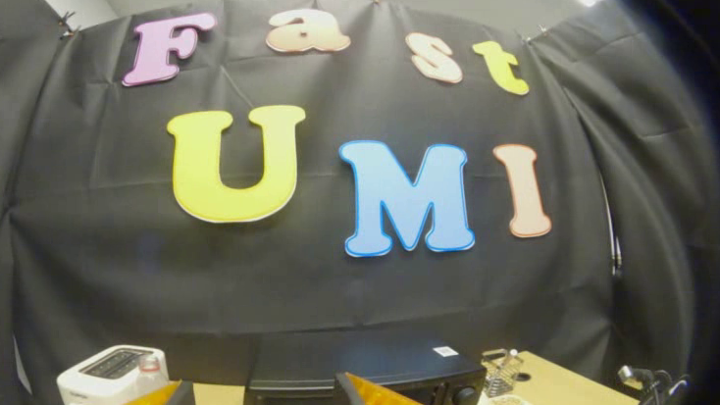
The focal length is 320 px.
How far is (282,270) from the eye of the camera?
2.259 ft

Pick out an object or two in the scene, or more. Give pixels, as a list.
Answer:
- oven (358, 374)

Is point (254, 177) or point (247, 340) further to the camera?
point (254, 177)

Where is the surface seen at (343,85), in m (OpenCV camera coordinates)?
(-0.024, -0.386, 0.868)

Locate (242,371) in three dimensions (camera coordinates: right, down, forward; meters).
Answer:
(-0.257, 0.463, 0.614)

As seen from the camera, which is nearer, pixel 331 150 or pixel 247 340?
pixel 247 340

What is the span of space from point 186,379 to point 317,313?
388mm

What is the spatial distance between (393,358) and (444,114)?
78.0 cm

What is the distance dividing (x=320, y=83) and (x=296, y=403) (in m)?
0.87

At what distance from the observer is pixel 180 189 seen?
0.66 metres

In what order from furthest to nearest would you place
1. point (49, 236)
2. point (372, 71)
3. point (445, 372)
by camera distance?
point (372, 71), point (49, 236), point (445, 372)

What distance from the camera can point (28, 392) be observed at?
1.092ft

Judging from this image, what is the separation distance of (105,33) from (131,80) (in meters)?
0.35

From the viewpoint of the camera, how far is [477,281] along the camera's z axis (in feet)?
2.64

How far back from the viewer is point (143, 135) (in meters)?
0.68

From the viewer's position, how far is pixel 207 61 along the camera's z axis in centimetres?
80.0

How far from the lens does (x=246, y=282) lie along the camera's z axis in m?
0.66

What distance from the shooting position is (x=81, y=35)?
69.2 centimetres
